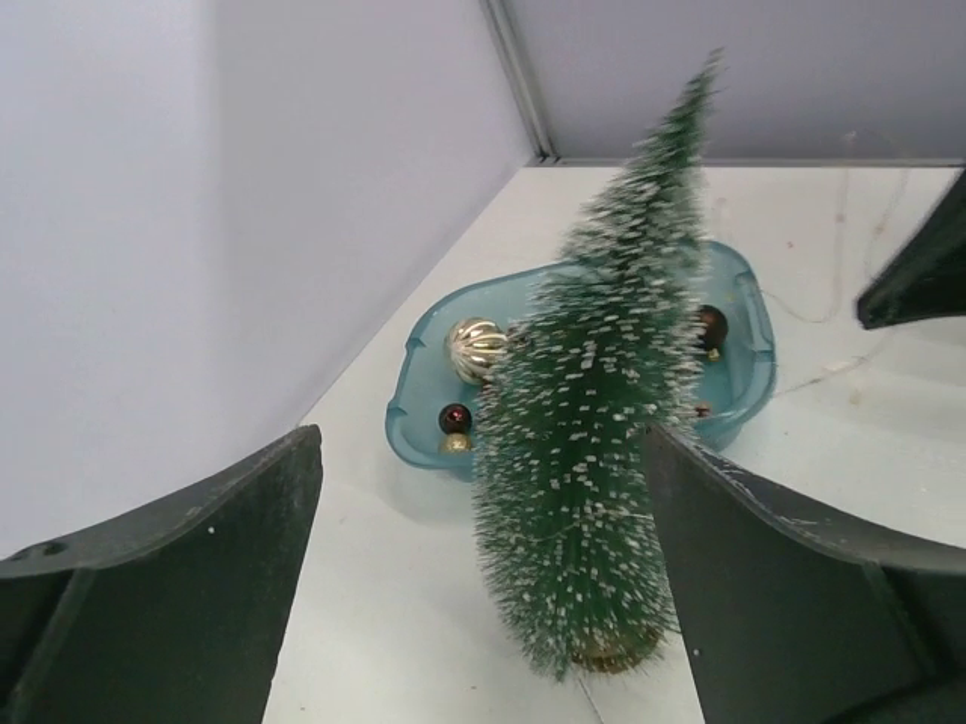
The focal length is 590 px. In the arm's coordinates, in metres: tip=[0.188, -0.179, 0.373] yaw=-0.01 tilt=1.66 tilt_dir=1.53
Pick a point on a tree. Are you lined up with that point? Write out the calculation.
Tree: at (598, 365)
Where the gripper would land if it went straight down: below the image
Offset right in the image ≈ 0.026 m
Offset up in the image ≈ 0.052 m
Image right, in the arm's axes = (cos(yaw), sin(yaw)) = (cos(-0.01), sin(-0.01)) = (1.000, -0.010)
Image up, in the arm's axes = (-sin(yaw), cos(yaw)) = (0.010, 1.000)
Move = offset right * image right + offset up * image up = 0.026 * (1.000, -0.010) + 0.052 * (0.010, 1.000) = (0.027, 0.052) m
New position = tip + move = (0.188, -0.179) + (0.027, 0.052) = (0.215, -0.127) m
Distance to move = sqrt(0.027^2 + 0.052^2) = 0.059 m
Lined up (within 0.02 m)? 0.059 >= 0.02, so no
